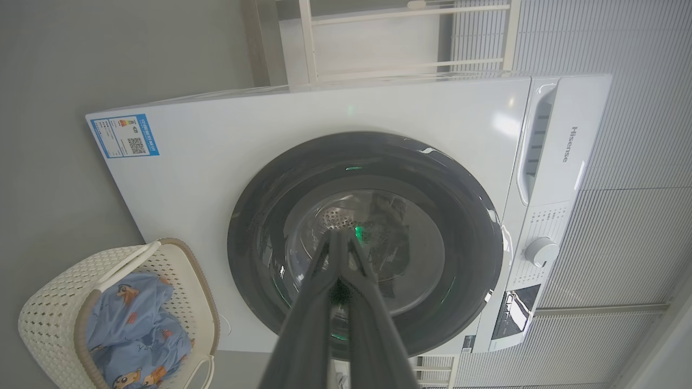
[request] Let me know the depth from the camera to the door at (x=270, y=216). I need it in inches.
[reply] Around 17.5 inches.
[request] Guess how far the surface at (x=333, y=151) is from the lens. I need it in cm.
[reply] Around 38.7 centimetres.
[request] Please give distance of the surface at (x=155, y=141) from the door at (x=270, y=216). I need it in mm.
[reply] Around 220 millimetres.
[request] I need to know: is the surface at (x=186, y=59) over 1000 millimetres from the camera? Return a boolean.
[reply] False
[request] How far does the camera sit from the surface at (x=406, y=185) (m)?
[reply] Around 0.434 metres.
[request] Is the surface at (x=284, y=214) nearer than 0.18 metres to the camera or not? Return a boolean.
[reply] False
